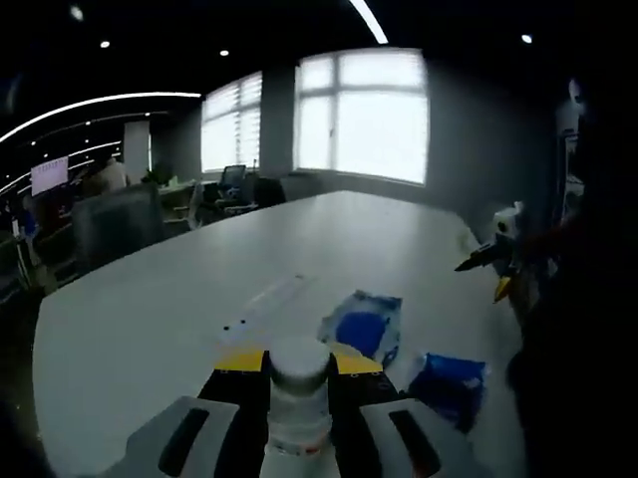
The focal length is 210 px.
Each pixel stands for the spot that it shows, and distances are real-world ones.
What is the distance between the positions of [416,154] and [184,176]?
4618mm

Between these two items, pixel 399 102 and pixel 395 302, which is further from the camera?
pixel 399 102

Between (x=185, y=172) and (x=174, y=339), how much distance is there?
490.0 cm

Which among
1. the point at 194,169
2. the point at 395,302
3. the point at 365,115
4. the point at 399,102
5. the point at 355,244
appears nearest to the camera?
the point at 395,302

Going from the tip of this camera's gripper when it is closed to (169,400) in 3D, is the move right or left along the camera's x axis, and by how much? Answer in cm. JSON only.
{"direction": "left", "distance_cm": 20.1}

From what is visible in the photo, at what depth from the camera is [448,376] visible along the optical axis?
0.684 ft

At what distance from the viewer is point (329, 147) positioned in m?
2.48

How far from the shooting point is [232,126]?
315.2cm

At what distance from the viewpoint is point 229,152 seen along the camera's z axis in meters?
3.39

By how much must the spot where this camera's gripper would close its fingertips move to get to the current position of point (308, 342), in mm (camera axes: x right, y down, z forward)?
(2, -1, -16)

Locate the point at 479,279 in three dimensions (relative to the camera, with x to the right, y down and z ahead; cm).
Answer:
(49.6, 8.3, 46.3)

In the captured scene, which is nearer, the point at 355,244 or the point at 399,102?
the point at 355,244

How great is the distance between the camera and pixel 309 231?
0.78 meters

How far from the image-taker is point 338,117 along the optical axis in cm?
224.8

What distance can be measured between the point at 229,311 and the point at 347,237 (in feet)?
1.57

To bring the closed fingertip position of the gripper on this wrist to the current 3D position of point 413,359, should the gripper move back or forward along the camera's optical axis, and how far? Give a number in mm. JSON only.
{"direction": "forward", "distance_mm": 153}

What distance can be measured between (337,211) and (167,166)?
5233 mm

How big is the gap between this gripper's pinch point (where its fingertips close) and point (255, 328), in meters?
0.26

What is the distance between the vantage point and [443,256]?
59.2 cm

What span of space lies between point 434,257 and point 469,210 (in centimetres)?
180.9

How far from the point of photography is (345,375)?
0.08 m

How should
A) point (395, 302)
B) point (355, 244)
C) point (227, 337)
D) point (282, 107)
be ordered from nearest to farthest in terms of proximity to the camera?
point (227, 337) < point (395, 302) < point (355, 244) < point (282, 107)

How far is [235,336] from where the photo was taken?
13.09 inches

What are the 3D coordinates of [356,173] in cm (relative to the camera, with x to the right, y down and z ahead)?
(55.7, -93.2, 237.9)

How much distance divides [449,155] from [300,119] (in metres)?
1.98

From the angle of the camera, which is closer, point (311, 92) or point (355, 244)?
point (355, 244)

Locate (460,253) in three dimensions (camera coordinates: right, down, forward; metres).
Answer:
(0.534, 0.008, 0.612)
